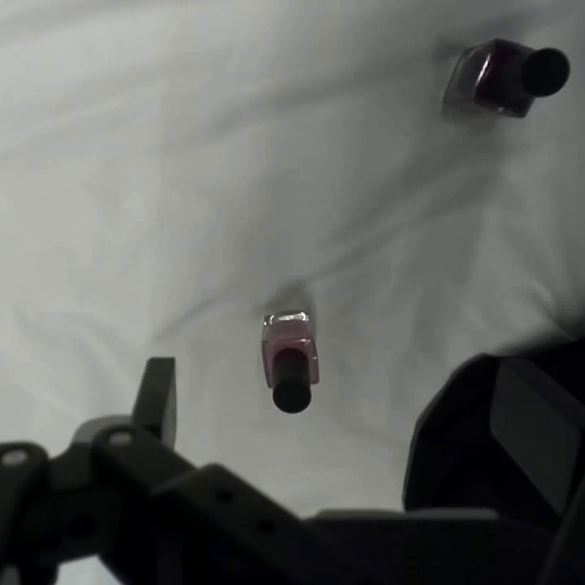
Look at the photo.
**Question:** What's the distance between the pink nail polish bottle @ x=289, y=337 and the dark plum bottle @ x=502, y=80?
**Answer:** 14.6 cm

**Question:** Before I do anything, I need to know how wide the dark plum bottle @ x=502, y=80 is.
**Answer:** 3.1 cm

**Question:** What distance is the pink nail polish bottle @ x=289, y=337 from the camera at?
**Answer:** 29.6 cm

**Question:** Quick one: depth of the dark plum bottle @ x=502, y=80?
**Answer:** 24.8 cm

